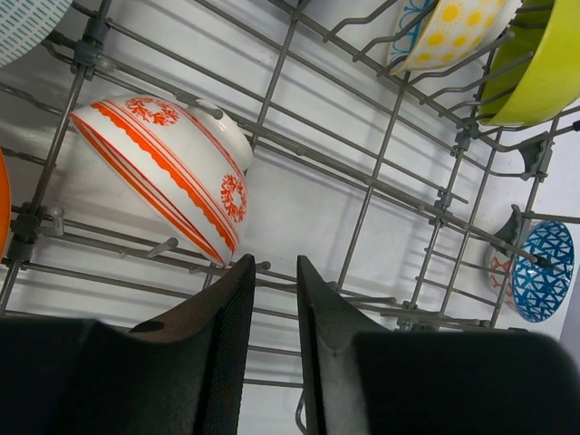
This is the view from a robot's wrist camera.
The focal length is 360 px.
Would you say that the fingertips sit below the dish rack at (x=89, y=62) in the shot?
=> Yes.
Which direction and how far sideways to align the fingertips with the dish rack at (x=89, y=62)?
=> It comes to 0.106 metres left.
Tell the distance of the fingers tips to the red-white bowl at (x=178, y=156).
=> My estimate: 0.063 metres.
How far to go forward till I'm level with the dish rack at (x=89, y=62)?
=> Around 0.108 metres forward.
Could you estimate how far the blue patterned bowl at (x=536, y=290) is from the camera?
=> It's 0.429 metres away.
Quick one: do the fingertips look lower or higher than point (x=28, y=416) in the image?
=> The fingertips are higher in the image.
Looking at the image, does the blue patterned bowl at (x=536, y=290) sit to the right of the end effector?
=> yes
